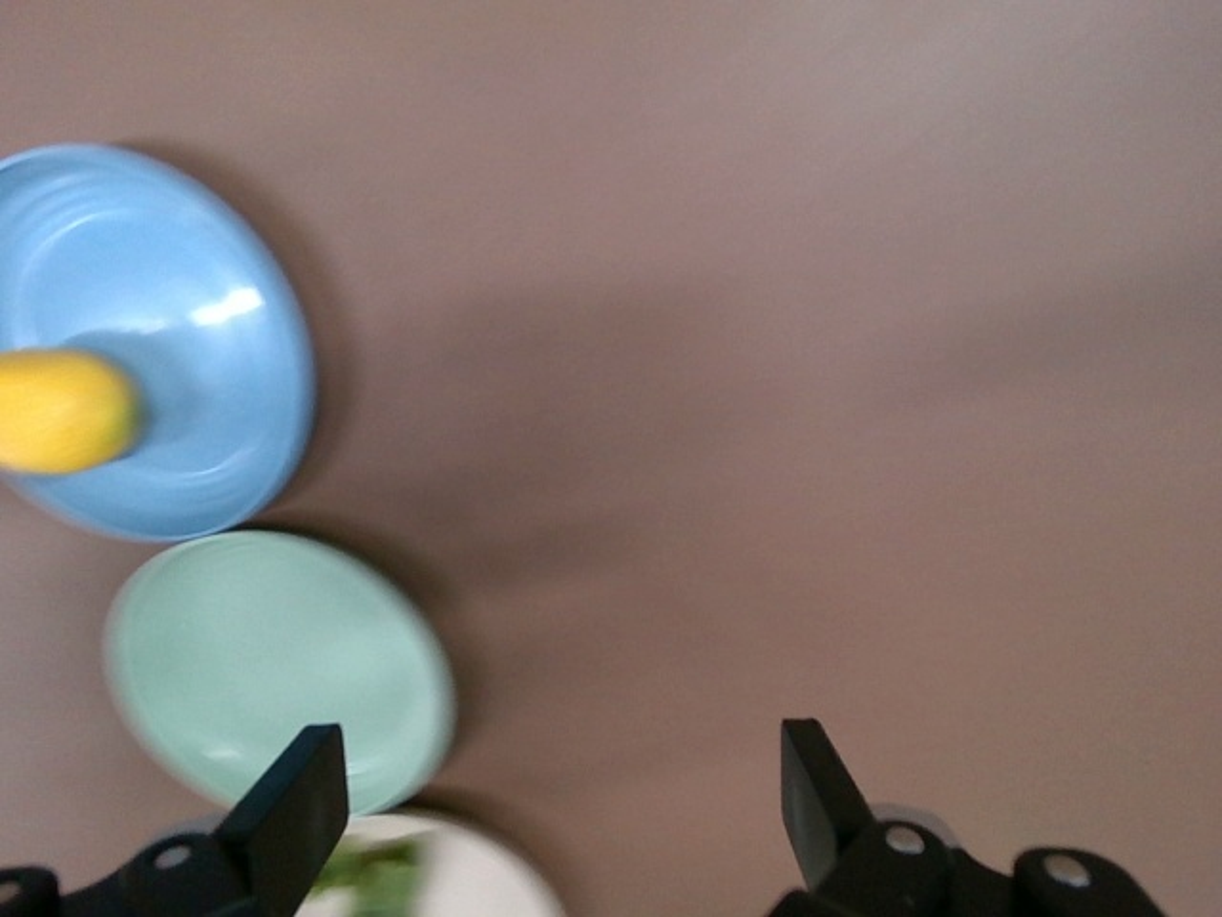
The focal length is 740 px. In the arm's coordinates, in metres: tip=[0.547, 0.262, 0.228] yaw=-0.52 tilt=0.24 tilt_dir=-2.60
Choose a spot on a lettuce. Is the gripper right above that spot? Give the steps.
Lettuce: at (373, 872)
Going straight down, the gripper lands at: (642, 435)
Gap right in the image ≈ -0.167 m
Gap up in the image ≈ -0.276 m
Image right, in the arm's axes = (cos(yaw), sin(yaw)) = (cos(-0.52), sin(-0.52)) = (0.868, -0.497)
Image up, in the arm's axes = (-sin(yaw), cos(yaw)) = (0.497, 0.868)
Move = gap right × image right + gap up × image up = -0.167 × (0.868, -0.497) + (-0.276) × (0.497, 0.868) = (-0.282, -0.157) m
Target = tip + move = (0.547, 0.262) + (-0.282, -0.157) = (0.265, 0.105) m
Distance to move = √((-0.282)² + (-0.157)²) = 0.323 m
Lined up (within 0.02 m)? 0.323 ≥ 0.02, so no
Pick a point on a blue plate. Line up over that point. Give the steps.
Blue plate: at (172, 327)
Going straight down, the gripper lands at: (642, 435)
Gap right in the image ≈ -0.236 m
Gap up in the image ≈ 0.057 m
Image right, in the arm's axes = (cos(yaw), sin(yaw)) = (cos(-0.52), sin(-0.52)) = (0.868, -0.497)
Image up, in the arm's axes = (-sin(yaw), cos(yaw)) = (0.497, 0.868)
Move = gap right × image right + gap up × image up = -0.236 × (0.868, -0.497) + 0.057 × (0.497, 0.868) = (-0.177, 0.167) m
Target = tip + move = (0.547, 0.262) + (-0.177, 0.167) = (0.370, 0.429) m
Distance to move = √((-0.177)² + 0.167²) = 0.243 m
Lined up before moving (within 0.02 m)? 0.243 ≥ 0.02, so no
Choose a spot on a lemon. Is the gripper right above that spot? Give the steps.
Lemon: at (60, 413)
Going straight down, the gripper lands at: (642, 435)
Gap right in the image ≈ -0.268 m
Gap up in the image ≈ 0.024 m
Image right, in the arm's axes = (cos(yaw), sin(yaw)) = (cos(-0.52), sin(-0.52)) = (0.868, -0.497)
Image up, in the arm's axes = (-sin(yaw), cos(yaw)) = (0.497, 0.868)
Move = gap right × image right + gap up × image up = -0.268 × (0.868, -0.497) + 0.024 × (0.497, 0.868) = (-0.221, 0.154) m
Target = tip + move = (0.547, 0.262) + (-0.221, 0.154) = (0.326, 0.416) m
Distance to move = √((-0.221)² + 0.154²) = 0.269 m
Lined up (within 0.02 m)? 0.269 ≥ 0.02, so no
